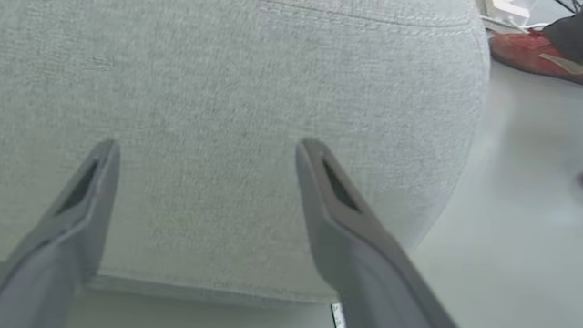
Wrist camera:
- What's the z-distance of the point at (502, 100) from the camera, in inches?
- Somewhere near 36.0 inches.
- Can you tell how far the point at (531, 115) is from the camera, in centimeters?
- Looks like 89.7 centimeters.
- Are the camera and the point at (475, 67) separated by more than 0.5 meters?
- Nope.
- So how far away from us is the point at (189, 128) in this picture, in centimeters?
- 23.1 centimeters.
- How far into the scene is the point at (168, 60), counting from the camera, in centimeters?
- That's 21.7 centimeters.
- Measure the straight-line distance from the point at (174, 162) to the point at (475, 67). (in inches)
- The distance is about 7.2 inches.
